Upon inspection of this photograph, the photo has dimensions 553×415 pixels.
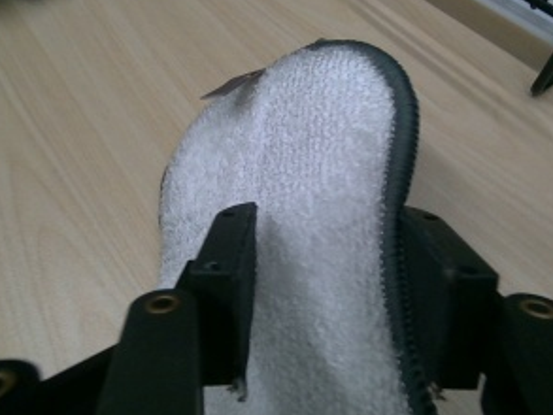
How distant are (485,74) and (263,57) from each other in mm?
101

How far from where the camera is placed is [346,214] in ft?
0.322

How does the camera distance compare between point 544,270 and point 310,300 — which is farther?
point 544,270

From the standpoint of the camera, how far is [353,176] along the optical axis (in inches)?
4.01

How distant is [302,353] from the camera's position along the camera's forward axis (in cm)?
9.4

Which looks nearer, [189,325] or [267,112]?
[189,325]

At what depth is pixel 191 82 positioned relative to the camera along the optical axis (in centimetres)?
19.4

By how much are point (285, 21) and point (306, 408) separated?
18.1 centimetres

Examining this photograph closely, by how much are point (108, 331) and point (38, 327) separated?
0.027 meters

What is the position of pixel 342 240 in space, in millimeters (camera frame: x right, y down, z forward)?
(16, 8, 97)

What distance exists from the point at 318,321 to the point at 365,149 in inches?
1.73

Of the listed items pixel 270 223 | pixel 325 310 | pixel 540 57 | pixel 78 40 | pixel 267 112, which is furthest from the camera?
pixel 78 40

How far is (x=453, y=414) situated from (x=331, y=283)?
0.153ft

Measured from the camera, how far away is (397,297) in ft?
0.287

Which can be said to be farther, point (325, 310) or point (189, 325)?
point (325, 310)

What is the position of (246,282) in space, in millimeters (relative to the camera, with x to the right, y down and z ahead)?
(-6, 15, 82)

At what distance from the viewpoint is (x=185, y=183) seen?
0.151m

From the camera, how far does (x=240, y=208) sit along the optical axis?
0.342 feet

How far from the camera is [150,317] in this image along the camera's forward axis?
6.4 cm

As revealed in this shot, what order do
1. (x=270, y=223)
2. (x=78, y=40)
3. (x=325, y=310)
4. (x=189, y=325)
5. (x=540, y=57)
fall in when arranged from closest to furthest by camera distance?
(x=189, y=325), (x=325, y=310), (x=270, y=223), (x=540, y=57), (x=78, y=40)

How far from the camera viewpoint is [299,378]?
0.304ft

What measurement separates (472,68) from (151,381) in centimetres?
18.4

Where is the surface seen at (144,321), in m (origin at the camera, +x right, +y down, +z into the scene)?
(-0.020, 0.017, 0.063)
